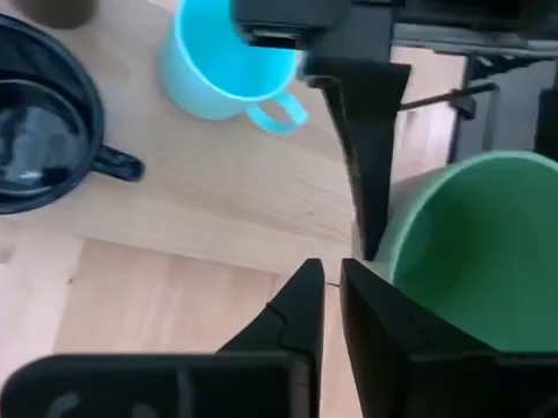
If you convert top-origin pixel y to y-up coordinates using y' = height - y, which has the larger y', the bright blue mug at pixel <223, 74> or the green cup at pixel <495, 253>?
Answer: the bright blue mug
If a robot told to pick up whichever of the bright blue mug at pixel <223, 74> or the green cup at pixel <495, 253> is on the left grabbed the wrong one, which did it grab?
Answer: the green cup
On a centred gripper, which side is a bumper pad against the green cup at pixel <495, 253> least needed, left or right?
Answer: left
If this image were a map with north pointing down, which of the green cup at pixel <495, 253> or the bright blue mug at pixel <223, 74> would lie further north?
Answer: the green cup
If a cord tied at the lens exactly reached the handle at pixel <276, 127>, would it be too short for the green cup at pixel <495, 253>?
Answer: no
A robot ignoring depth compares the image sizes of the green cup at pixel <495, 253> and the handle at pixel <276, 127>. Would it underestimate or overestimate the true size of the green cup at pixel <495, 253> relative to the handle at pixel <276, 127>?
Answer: overestimate
